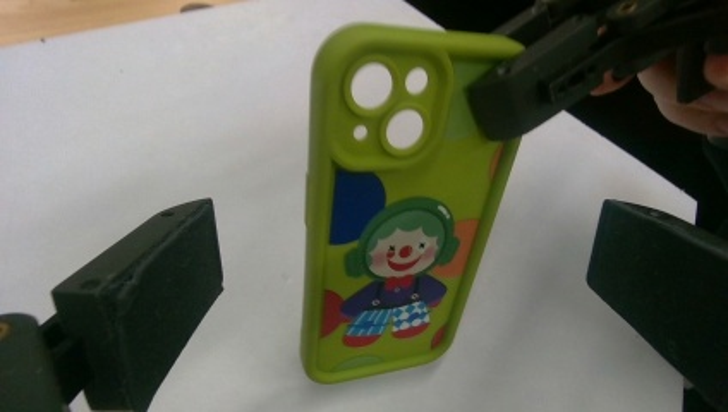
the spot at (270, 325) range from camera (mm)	198
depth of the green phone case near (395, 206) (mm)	136
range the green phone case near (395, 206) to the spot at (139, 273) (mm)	90
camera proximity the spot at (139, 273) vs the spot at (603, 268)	spot at (139, 273)
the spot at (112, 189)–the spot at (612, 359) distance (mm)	340
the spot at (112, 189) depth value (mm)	217
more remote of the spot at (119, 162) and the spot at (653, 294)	spot at (119, 162)
